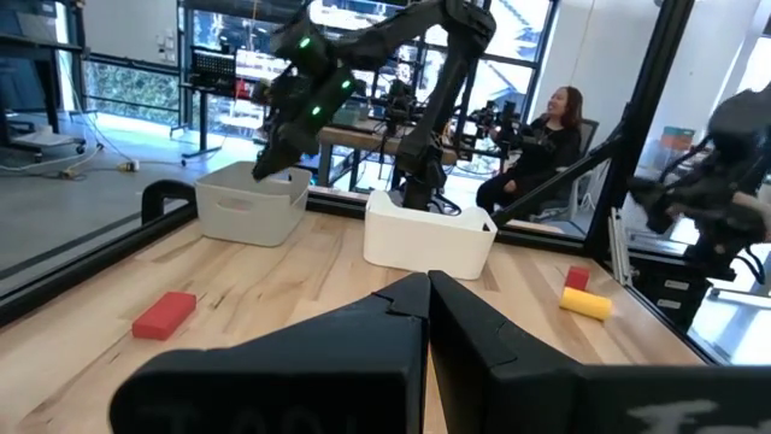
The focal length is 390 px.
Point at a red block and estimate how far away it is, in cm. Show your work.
Position in the image: (162, 318)
Edges: (142, 338), (187, 293)
Apparent span = sqrt((187 - 142)^2 + (338 - 293)^2) = 64 px
Actual span: about 6.1 cm
Depth = focal length * actual span / apparent span = 390 * 6.1 / 64 = 37.2 cm
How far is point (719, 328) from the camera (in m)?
2.52
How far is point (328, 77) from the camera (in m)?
0.56
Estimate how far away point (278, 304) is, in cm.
45.3
